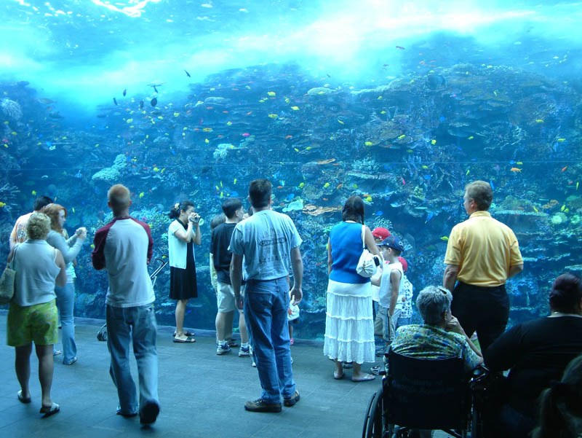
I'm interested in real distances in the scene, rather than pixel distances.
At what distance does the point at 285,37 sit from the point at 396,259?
11.5m

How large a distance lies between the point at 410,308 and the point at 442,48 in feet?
35.2

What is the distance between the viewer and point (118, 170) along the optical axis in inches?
554

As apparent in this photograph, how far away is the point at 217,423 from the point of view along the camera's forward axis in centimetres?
315

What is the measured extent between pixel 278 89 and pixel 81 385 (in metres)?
11.8

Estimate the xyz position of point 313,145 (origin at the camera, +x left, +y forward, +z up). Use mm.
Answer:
(-642, 12336, 2057)

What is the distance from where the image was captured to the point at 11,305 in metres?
3.27

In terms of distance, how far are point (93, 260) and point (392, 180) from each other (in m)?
8.85

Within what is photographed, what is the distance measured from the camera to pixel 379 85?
1323cm

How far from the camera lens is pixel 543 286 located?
1028cm

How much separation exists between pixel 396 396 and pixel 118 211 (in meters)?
2.15

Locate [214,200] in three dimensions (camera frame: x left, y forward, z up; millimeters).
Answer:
(2209, 12805, 550)

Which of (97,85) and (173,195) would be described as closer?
(173,195)

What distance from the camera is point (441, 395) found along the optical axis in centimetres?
209

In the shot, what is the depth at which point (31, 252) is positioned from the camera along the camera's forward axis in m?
3.27

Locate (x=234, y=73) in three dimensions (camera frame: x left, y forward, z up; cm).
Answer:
(190, 1484, 490)

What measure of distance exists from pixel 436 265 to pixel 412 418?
9.06 metres

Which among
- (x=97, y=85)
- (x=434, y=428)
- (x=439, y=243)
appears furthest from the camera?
(x=97, y=85)

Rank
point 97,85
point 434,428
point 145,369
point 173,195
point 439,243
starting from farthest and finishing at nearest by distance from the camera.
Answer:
point 97,85, point 173,195, point 439,243, point 145,369, point 434,428

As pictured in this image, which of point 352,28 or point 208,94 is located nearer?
point 352,28

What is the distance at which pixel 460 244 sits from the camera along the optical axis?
10.4 ft

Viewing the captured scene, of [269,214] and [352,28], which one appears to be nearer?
[269,214]

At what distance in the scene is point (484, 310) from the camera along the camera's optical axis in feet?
10.1
